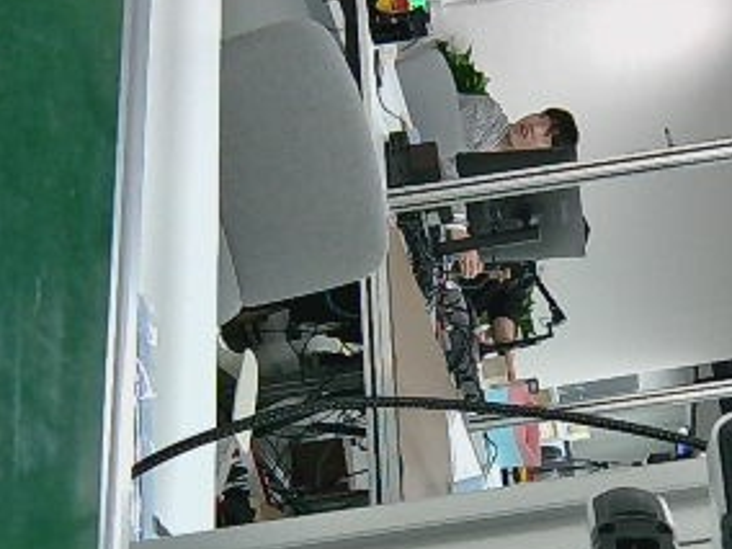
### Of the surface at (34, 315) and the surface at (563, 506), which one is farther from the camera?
the surface at (563, 506)

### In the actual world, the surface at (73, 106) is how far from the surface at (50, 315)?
about 5.8 centimeters

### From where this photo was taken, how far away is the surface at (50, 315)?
about 27.4 centimeters

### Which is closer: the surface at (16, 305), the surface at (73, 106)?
the surface at (16, 305)

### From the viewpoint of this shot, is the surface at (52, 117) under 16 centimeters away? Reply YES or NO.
NO

